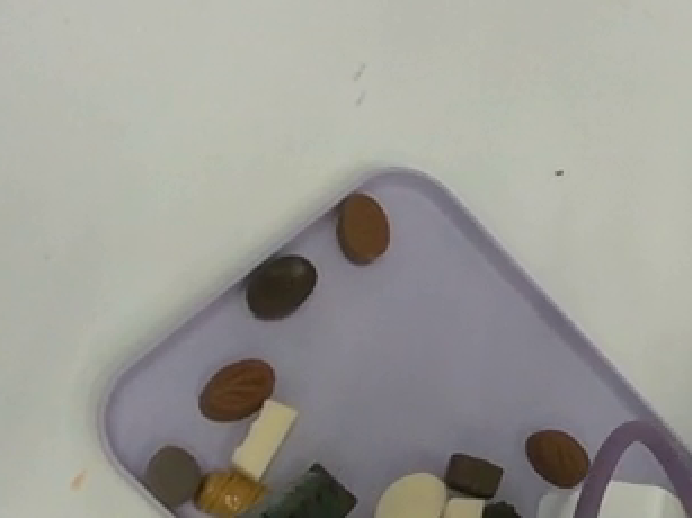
1. Between the surface at x=535, y=417 and the surface at x=183, y=492, which is nearer the lens?
The surface at x=183, y=492
2. I'd like the distance from the camera to the surface at x=373, y=127. (Unit: meters)
0.551 metres
3. Is the surface at x=458, y=118 at a shallower depth than the surface at x=384, y=383? (Y/N)
N
4. Quick one: depth of the surface at x=454, y=118 in meters?
0.569 metres
5. Depth estimate for the surface at x=388, y=208, please. (Unit: meters)
0.531 metres
6. Q: distance between the surface at x=458, y=118 and the surface at x=388, y=208 in meters?
0.078 metres
